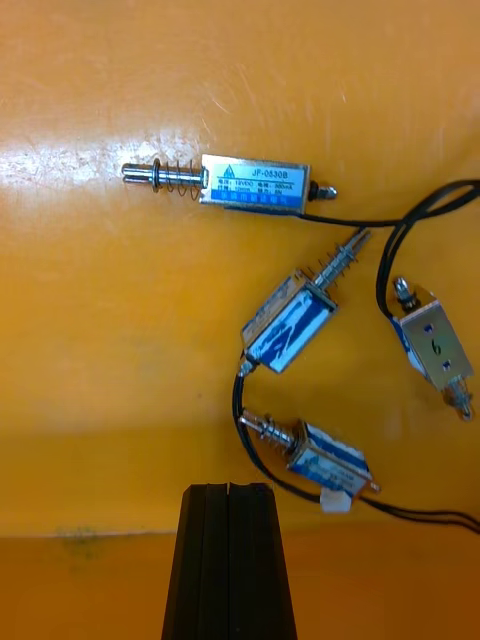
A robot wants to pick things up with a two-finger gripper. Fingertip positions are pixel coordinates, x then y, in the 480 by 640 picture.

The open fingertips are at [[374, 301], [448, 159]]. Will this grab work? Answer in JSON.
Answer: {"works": false, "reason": "misses"}

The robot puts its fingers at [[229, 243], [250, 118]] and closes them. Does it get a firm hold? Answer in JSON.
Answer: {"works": true}

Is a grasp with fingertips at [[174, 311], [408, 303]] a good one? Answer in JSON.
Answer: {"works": false, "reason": "blocked"}

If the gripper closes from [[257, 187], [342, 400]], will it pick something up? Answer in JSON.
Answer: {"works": false, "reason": "blocked"}

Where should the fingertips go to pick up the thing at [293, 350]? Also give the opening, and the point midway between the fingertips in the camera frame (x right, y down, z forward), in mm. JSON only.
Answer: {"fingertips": [[255, 264], [346, 336]], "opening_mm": 40, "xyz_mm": [24, -3, 131]}

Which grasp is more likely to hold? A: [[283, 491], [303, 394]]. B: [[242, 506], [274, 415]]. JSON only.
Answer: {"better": "A", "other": "slips"}

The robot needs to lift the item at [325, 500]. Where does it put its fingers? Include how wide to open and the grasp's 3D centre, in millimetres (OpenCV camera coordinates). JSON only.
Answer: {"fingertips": [[281, 479], [316, 400]], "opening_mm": 36, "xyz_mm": [25, 49, 147]}

